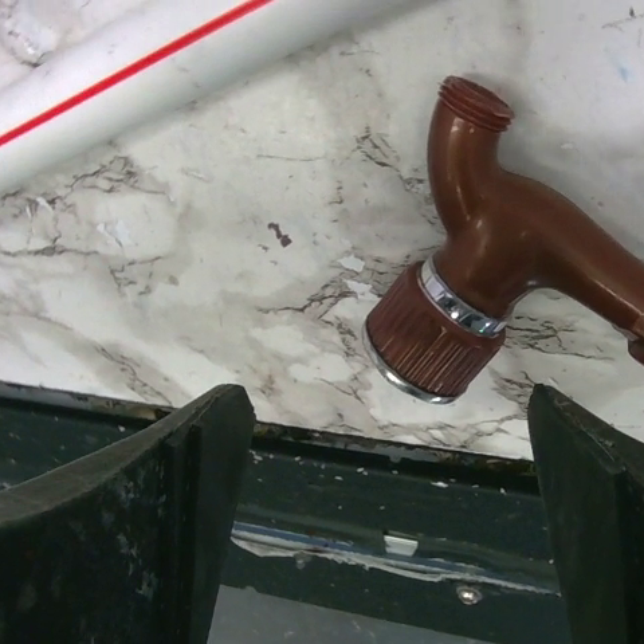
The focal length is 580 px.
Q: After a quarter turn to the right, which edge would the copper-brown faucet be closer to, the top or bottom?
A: bottom
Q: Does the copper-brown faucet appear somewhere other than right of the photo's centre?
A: no
